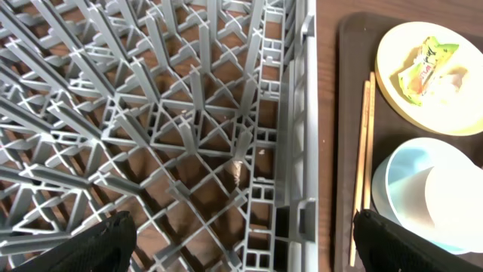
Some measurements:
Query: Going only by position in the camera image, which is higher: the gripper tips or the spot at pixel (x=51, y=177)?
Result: the spot at pixel (x=51, y=177)
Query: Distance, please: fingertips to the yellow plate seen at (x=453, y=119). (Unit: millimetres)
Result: 396 millimetres
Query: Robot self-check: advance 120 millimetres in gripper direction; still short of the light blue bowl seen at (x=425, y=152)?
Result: yes
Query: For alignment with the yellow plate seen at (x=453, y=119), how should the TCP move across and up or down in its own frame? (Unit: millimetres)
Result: right: 300 millimetres and down: 58 millimetres
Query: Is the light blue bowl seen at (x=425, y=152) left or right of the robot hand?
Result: right
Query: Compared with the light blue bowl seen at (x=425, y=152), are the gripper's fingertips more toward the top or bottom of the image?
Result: bottom
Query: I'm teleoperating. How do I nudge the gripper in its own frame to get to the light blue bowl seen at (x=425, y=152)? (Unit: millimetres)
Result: right: 221 millimetres, down: 74 millimetres and forward: 186 millimetres
